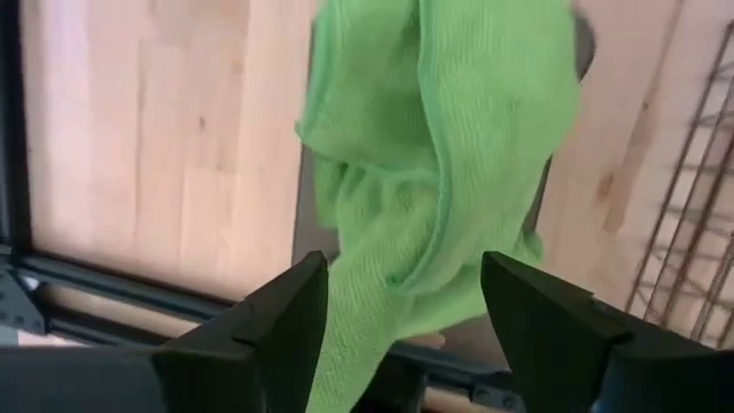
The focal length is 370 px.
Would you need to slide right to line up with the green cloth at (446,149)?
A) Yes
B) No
A
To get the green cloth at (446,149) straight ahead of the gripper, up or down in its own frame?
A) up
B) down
A
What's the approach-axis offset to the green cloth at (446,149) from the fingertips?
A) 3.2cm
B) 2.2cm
A
